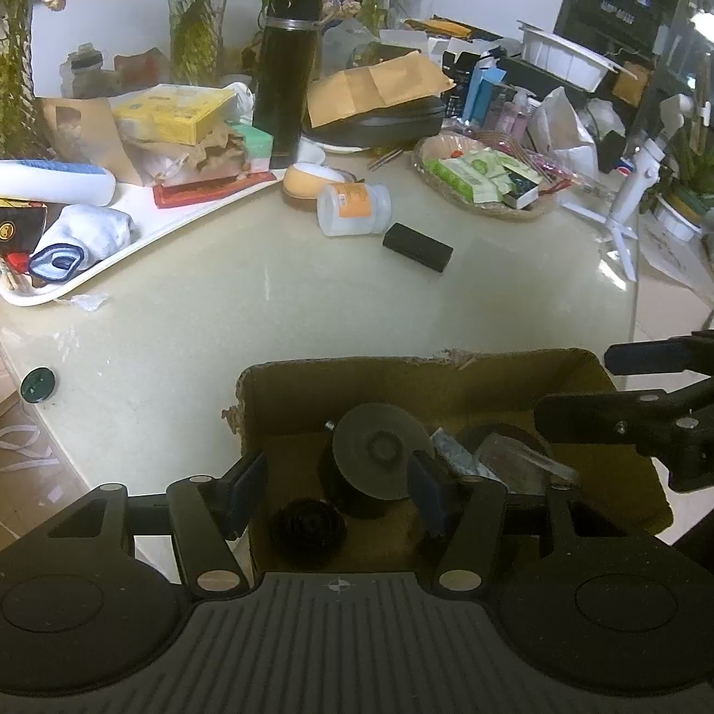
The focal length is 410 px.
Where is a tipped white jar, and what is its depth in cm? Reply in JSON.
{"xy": [353, 208], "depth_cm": 36.4}
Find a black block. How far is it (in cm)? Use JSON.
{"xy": [417, 247], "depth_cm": 39.0}
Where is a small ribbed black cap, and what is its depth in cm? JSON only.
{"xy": [307, 525], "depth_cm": 20.6}
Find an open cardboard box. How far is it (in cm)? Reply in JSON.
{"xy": [396, 378], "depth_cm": 22.3}
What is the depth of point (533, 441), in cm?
25.3
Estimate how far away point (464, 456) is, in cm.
23.3
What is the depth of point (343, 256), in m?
0.38
